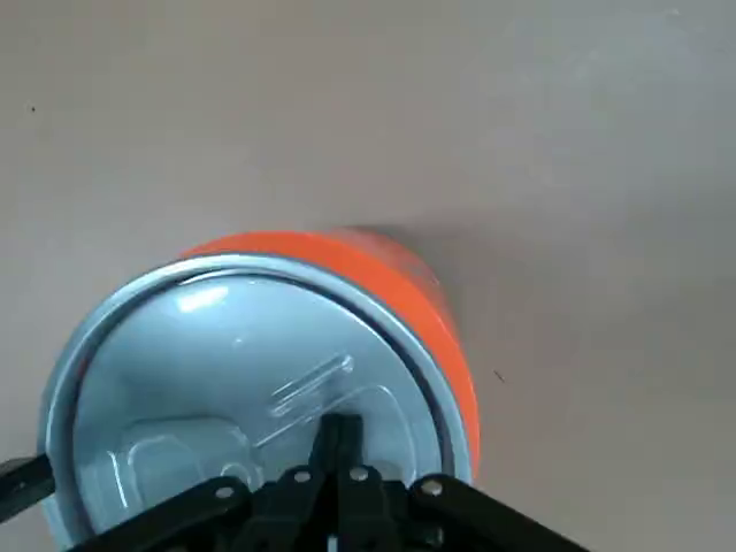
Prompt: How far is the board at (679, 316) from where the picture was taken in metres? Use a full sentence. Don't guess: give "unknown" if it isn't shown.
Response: unknown

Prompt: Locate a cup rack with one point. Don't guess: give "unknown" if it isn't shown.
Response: unknown

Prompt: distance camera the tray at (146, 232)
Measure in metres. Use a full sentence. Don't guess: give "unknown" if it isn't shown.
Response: unknown

Prompt: What is the Euclidean distance between point (604, 420) and point (435, 527) in metres? Use a full sentence.
Response: Point (604, 420) and point (435, 527) sit about 0.312 meters from each other.

Prompt: Camera-to-point (170, 465) range in metres? Use a full sentence.
Response: From the lens, point (170, 465) is about 0.162 meters away.

Prompt: How far away from the viewer does the round grey swing lid at (248, 390) sit in metres? Use a full sentence. Don't guess: give "unknown" if it isn't shown.
Response: The camera is separated from the round grey swing lid at (248, 390) by 0.157 meters.

